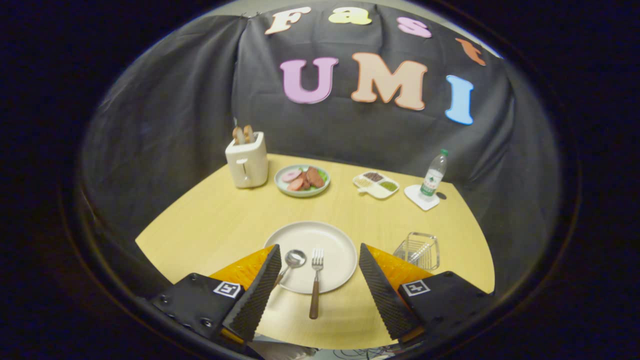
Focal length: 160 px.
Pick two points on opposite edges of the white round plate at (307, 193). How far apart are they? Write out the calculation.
Real size ≈ 21.5 cm
Opposite edges: (274, 180), (330, 180)
Size in the image = 330 - 274 = 56 px
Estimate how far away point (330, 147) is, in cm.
85.8
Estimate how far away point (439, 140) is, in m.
0.660
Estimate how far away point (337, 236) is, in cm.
38.7
